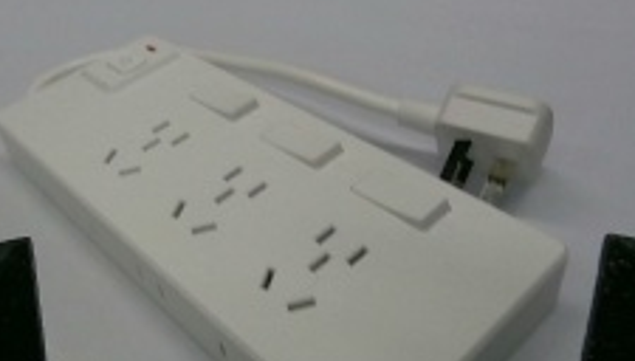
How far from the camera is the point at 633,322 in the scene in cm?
9.0

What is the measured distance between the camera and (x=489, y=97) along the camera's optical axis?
0.697 ft

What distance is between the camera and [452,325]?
15.9 centimetres

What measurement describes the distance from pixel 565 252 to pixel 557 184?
0.062 meters

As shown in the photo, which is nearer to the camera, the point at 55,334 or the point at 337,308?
the point at 337,308

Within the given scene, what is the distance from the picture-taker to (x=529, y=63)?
0.963 feet

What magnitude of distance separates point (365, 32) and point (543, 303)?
19.1 centimetres

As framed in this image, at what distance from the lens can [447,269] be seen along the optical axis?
0.567 ft

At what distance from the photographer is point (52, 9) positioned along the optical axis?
1.261ft

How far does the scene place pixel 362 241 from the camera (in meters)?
0.183

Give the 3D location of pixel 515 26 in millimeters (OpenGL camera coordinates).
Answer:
(97, 76, -320)

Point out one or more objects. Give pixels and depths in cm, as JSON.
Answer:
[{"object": "plug", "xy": [495, 136], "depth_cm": 20.8}, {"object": "power strip", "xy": [283, 232], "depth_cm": 18.7}]

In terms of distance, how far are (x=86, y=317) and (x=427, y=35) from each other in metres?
0.216

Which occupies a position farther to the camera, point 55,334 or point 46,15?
point 46,15

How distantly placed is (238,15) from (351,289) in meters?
0.229

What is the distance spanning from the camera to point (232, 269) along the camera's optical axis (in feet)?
0.583

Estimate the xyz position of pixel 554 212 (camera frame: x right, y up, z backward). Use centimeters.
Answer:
(8.2, -1.2, -22.2)

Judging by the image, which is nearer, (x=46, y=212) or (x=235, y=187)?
(x=235, y=187)
